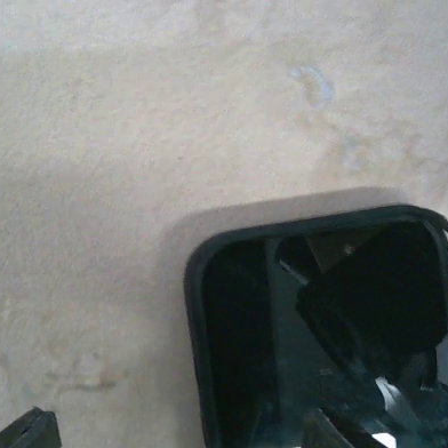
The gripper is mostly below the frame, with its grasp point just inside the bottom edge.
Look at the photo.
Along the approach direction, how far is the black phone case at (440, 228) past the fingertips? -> Approx. 4.7 cm
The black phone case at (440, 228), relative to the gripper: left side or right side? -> Right
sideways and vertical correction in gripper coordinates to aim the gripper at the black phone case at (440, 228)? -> Right: 7.3 cm, up: 3.0 cm
